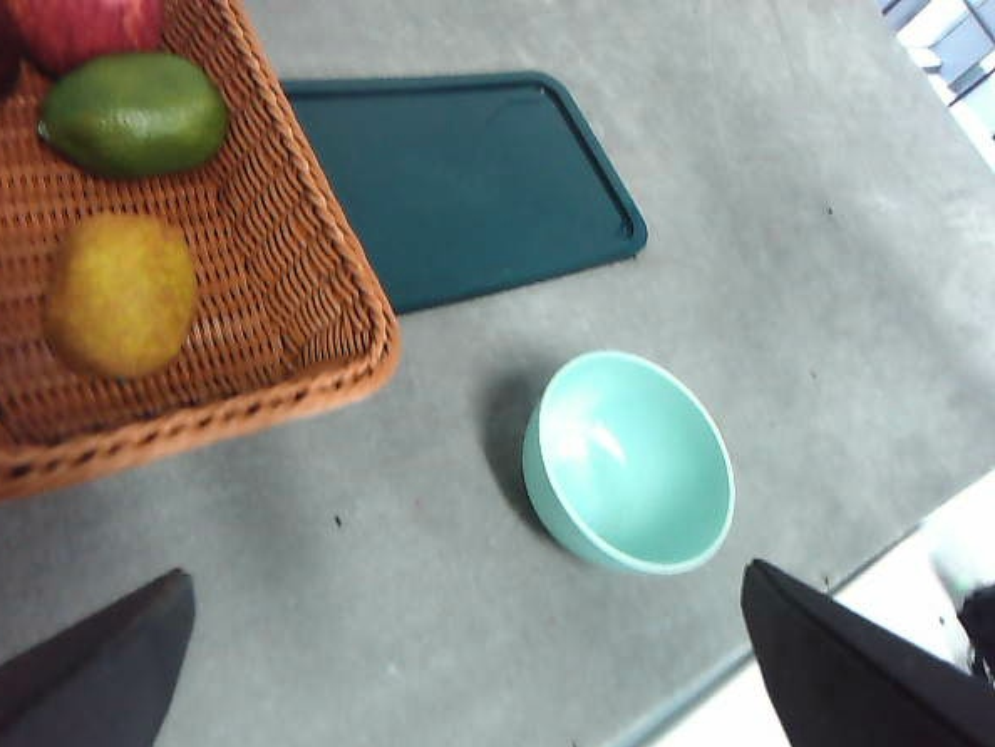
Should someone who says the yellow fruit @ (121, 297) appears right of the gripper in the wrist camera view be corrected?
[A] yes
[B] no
[A] yes
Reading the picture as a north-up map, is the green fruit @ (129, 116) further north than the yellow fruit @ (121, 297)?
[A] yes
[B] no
[A] yes
